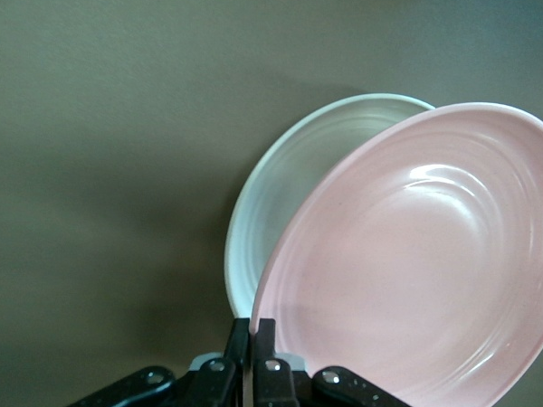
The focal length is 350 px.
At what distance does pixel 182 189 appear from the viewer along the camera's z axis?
0.209m

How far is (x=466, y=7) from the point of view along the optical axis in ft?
0.792

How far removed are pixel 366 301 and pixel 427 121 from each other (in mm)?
87

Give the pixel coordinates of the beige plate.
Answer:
(281, 221)

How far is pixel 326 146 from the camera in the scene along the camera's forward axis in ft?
0.739

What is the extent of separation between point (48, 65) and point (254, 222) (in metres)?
0.135

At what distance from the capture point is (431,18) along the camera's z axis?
23.5 centimetres

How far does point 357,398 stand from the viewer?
0.321 ft

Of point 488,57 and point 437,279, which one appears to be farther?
point 488,57

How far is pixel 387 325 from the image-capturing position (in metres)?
0.174

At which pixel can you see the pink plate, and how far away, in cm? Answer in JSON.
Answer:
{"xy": [426, 268], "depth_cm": 16.9}

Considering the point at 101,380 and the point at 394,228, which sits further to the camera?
the point at 101,380

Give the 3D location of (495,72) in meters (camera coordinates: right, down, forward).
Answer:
(0.170, -0.099, 0.262)

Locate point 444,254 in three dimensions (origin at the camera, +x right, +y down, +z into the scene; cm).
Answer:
(8.5, 2.5, 16.9)

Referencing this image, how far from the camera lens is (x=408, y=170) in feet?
0.493

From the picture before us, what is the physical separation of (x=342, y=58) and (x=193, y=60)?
93 mm

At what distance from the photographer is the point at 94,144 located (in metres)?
0.188

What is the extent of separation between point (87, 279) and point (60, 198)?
0.050 meters

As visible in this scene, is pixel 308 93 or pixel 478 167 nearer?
pixel 478 167
